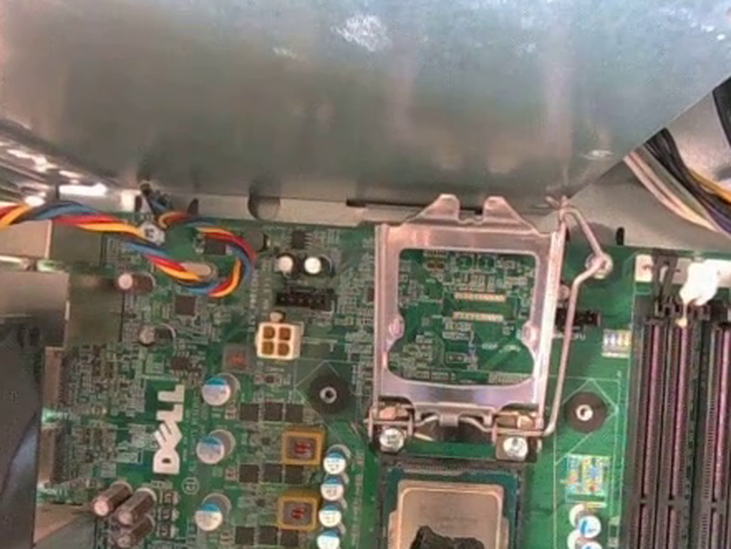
Estimate depth: the point at [367, 97]. I need it in cm. A rough figure will do.
10cm.
How far away does the point at [60, 171] sit from the point where this was shot in cm? A rough figure will do.
19cm.
How far off is the point at [572, 364] from whoever took this picture in cm? A rough figure will do.
19cm.
How far into the scene is the point at [198, 143], counting from the camera in cm? A rough figure will do.
15cm.
From this vantage point, how far off is the point at [697, 388] in cm? A rough figure will do.
18cm.
Can you tell how far the point at [605, 418] is from the camera in cm? A rough figure will do.
19cm.
How far away from the viewer does the point at [196, 43] sit in cm? A rough figure will do.
9cm.
Measure the point at [605, 418] to the point at [60, 171], straight line. I need it in cm. A rough figure will do.
17cm.
